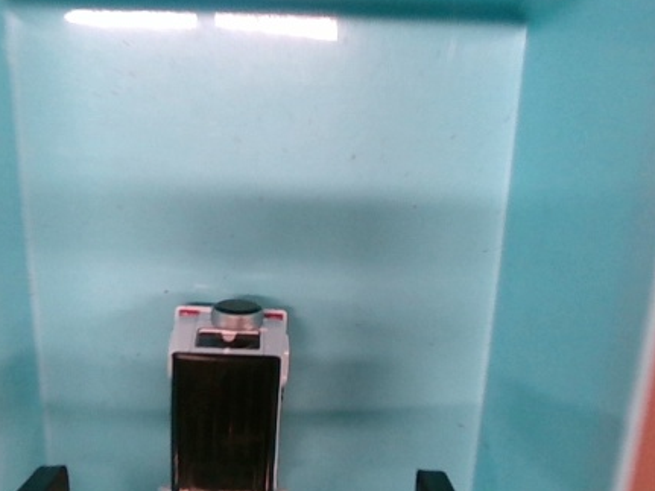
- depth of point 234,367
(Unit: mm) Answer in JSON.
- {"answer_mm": 231}
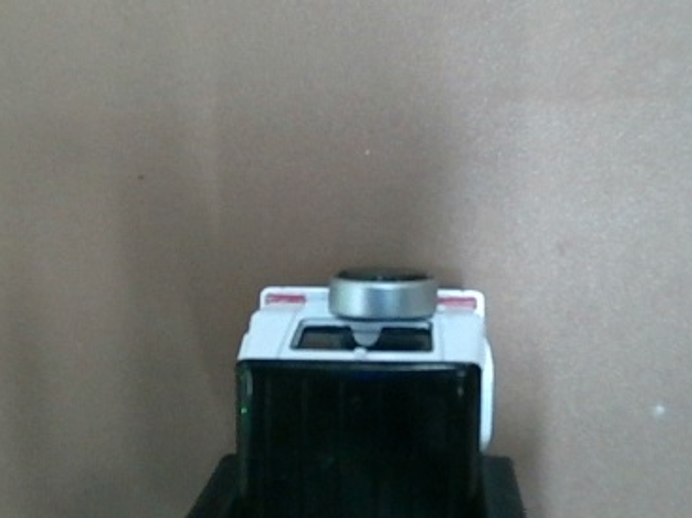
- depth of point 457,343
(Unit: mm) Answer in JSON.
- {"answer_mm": 135}
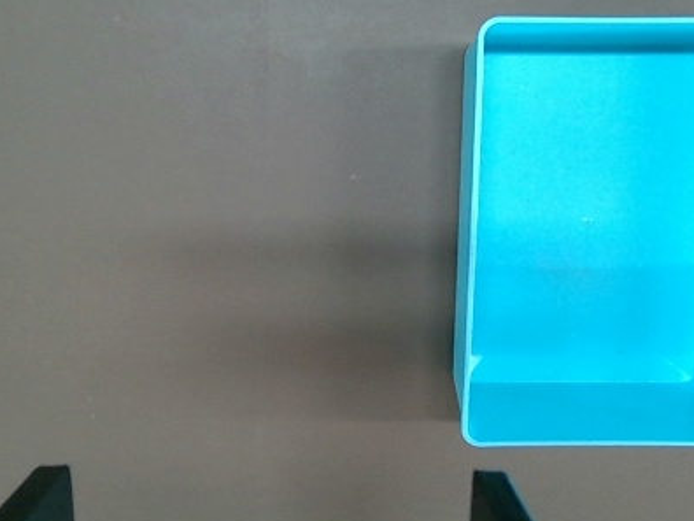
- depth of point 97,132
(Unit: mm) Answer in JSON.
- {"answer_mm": 571}
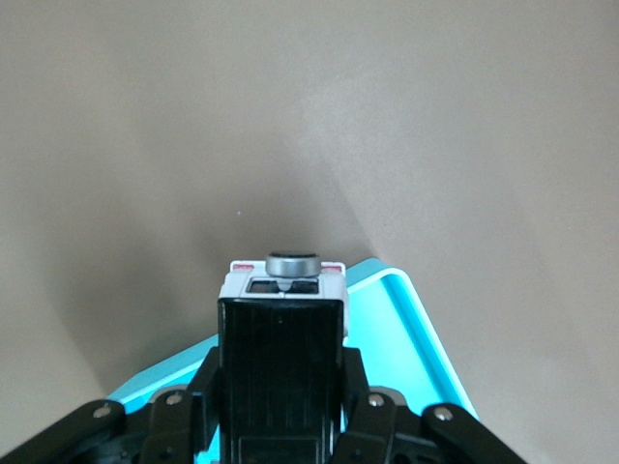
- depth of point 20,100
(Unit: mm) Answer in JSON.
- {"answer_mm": 367}
